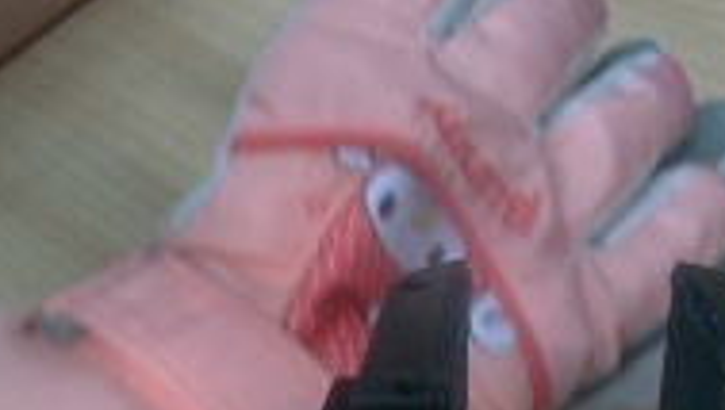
The surface at (x=327, y=139) appears at a camera distance of 161 mm.
A string stretched from the surface at (x=615, y=28) to the surface at (x=197, y=40) would measure 159 mm.
From the viewpoint of this photo, the surface at (x=542, y=201) is 166 mm away.
The camera sees the surface at (x=581, y=132) at a depth of 185 mm.
A string stretched from the surface at (x=327, y=139) to the surface at (x=542, y=201) would measure 44 mm.
Seen from the camera, of the surface at (x=435, y=47) and the surface at (x=197, y=40) the further one is the surface at (x=197, y=40).
The distance from the surface at (x=132, y=304) to the surface at (x=435, y=47) is 79 mm.
For the surface at (x=132, y=304) versus the surface at (x=615, y=28), closer to the camera is the surface at (x=132, y=304).
